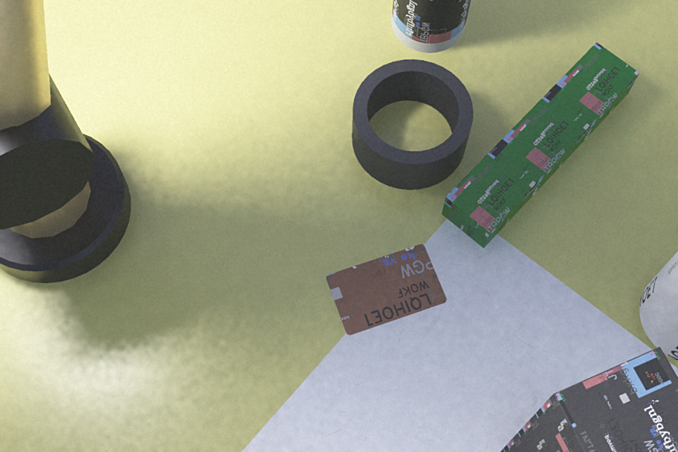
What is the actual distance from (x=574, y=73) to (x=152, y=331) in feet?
1.35

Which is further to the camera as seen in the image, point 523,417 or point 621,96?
point 621,96

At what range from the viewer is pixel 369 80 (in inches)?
30.81

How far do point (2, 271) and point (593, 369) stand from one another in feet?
1.58

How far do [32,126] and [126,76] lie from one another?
0.804 feet

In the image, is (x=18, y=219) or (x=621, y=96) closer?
(x=18, y=219)

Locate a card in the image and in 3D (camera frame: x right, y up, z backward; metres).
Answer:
(385,289), at (0.038, -0.051, -0.759)

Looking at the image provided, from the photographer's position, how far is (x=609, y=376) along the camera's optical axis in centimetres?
53.6

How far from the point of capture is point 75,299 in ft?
2.48

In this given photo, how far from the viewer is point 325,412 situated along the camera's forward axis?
720mm

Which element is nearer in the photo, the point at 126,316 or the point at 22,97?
the point at 22,97

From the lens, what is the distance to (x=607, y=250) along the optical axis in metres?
0.77

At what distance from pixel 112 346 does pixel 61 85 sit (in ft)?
0.82

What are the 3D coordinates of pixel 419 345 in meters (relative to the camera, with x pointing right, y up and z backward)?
(0.063, -0.094, -0.741)

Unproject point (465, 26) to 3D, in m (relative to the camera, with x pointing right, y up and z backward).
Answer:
(0.115, 0.181, -0.852)

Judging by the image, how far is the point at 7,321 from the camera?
2.459 ft

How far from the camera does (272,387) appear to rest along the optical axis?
729mm

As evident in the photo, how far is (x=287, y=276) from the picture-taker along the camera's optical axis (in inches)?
30.11
